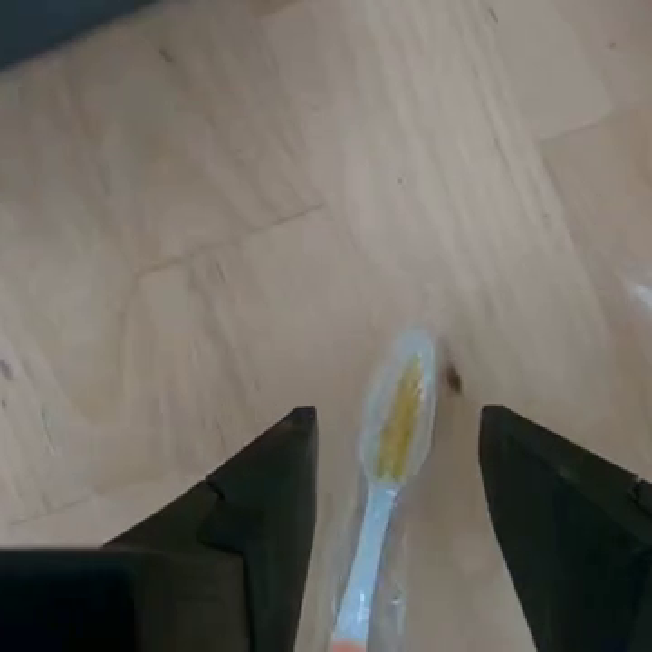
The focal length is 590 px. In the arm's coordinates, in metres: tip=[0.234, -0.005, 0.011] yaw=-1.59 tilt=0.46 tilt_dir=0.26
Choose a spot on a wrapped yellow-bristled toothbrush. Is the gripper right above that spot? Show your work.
Wrapped yellow-bristled toothbrush: pixel (373, 517)
Going straight down, the gripper lands at: (398, 422)
Error right in the picture ≈ -0.006 m
Error up in the picture ≈ -0.020 m
Picture right, in the arm's axes = (cos(yaw), sin(yaw)) = (cos(-1.59), sin(-1.59)) = (-0.019, -1.000)
Picture up, in the arm's axes = (-sin(yaw), cos(yaw)) = (1.000, -0.019)
Move = error right × picture right + error up × picture up = -0.006 × (-0.019, -1.000) + (-0.020) × (1.000, -0.019) = (-0.020, 0.006) m
Target = tip + move = (0.234, -0.005) + (-0.020, 0.006) = (0.214, 0.001) m
Distance to move = √((-0.020)² + 0.006²) = 0.021 m
Lined up (within 0.02 m)? 0.021 ≥ 0.02, so no
